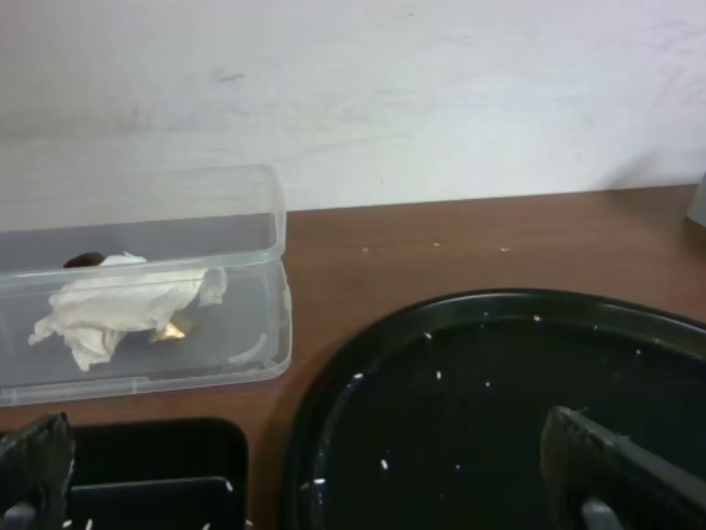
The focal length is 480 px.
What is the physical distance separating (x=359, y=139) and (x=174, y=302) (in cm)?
37.2

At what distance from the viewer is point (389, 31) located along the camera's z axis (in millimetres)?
556

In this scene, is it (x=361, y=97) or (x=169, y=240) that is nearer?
(x=169, y=240)

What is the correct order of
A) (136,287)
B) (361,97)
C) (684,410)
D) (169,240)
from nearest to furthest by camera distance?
(136,287) < (684,410) < (169,240) < (361,97)

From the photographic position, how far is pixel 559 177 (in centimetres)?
67.9

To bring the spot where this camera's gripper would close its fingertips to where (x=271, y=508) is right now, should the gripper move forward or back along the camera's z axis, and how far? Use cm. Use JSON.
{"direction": "forward", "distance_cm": 16.8}

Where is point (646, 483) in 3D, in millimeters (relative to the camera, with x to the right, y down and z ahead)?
(41, 31, 70)

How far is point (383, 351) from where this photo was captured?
0.376m

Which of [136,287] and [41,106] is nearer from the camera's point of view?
[136,287]

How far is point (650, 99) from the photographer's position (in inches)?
25.33

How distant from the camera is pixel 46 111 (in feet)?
1.740

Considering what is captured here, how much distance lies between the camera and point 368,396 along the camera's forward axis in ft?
1.106

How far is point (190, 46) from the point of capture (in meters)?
0.527

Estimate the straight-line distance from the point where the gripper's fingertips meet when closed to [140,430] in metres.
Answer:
0.204

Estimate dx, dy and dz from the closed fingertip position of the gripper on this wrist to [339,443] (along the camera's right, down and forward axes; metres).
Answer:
(0.000, 0.079, 0.207)

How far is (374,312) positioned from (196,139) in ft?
1.063

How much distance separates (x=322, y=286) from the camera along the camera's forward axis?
0.471 m

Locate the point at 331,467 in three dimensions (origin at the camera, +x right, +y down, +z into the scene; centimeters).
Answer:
(-1.3, 12.2, 28.6)

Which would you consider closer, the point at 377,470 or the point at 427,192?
the point at 377,470

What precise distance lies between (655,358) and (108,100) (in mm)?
602

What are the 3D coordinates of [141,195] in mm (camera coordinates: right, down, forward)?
(-274, -90, 597)

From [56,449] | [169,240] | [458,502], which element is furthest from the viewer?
[169,240]

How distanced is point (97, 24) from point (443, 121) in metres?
0.418

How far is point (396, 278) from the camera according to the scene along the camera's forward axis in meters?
0.485

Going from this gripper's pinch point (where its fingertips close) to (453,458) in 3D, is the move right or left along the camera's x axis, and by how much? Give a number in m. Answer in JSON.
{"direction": "right", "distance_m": 0.070}

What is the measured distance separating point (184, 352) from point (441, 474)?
0.648 ft

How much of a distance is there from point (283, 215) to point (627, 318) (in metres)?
0.291
